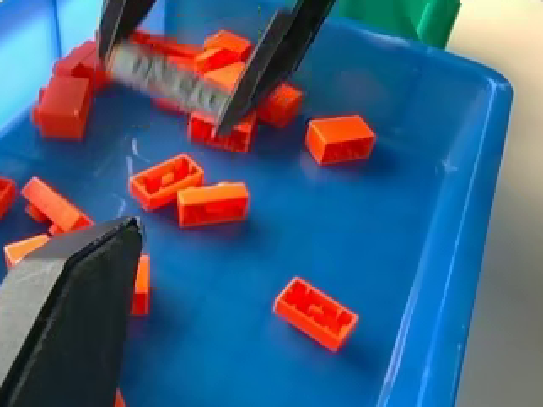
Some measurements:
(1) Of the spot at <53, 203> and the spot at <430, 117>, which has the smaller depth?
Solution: the spot at <53, 203>
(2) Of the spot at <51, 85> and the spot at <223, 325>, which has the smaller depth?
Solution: the spot at <223, 325>
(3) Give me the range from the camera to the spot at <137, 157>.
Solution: 32.4cm
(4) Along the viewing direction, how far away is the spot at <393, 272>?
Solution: 29.5cm
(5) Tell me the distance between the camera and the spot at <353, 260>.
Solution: 29.7cm
